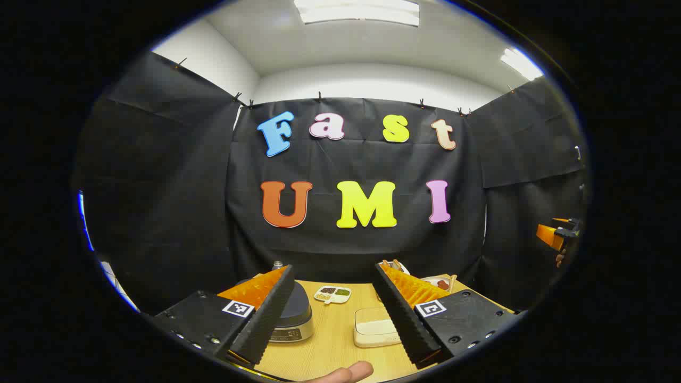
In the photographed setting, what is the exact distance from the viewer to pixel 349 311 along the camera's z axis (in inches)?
20.38

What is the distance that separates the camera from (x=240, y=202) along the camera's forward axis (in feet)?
3.109

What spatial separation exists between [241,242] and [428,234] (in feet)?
3.885

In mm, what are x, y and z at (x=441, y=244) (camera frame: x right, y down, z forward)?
(649, 380, 902)

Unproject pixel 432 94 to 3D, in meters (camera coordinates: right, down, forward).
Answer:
(0.815, -0.992, 1.104)

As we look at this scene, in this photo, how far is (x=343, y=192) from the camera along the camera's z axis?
99.4 centimetres

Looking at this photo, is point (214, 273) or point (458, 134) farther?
point (458, 134)

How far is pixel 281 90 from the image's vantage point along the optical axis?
1.319 metres

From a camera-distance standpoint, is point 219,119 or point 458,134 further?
point 458,134

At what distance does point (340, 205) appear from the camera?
3.206ft

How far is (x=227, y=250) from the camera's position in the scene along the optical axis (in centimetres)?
86.1

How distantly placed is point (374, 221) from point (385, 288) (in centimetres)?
86.5

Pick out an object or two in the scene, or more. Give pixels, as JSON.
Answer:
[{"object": "wooden table", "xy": [330, 346]}]

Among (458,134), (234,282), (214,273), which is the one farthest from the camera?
(458,134)

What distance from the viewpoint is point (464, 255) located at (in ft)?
2.833

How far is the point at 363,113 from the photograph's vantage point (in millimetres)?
1076

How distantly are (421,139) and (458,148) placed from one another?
0.318 meters

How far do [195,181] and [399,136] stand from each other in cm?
134.3
